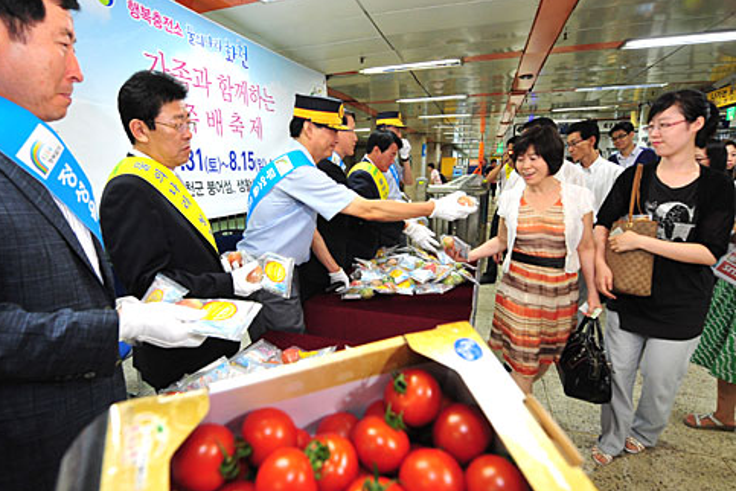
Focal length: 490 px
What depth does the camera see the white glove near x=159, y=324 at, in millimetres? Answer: 1215 millimetres.
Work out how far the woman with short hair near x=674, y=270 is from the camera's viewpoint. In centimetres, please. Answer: 196.6 centimetres.
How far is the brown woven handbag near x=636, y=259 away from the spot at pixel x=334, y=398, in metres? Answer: Approximately 1.641 metres.
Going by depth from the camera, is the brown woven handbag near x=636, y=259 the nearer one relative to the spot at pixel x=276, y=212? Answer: yes
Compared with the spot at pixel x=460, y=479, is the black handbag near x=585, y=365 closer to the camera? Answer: no
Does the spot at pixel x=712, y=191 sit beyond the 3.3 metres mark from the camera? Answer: no
